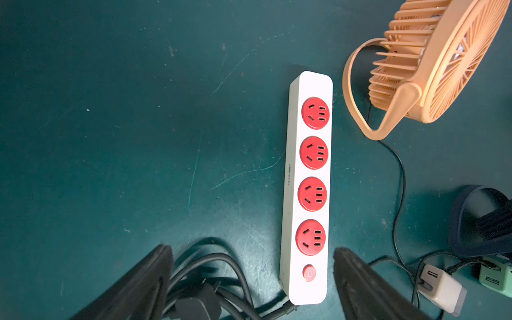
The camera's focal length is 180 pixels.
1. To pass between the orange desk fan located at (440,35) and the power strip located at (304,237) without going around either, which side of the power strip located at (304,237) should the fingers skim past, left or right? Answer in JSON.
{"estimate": "right"}
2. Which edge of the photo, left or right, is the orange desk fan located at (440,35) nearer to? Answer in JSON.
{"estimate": "right"}
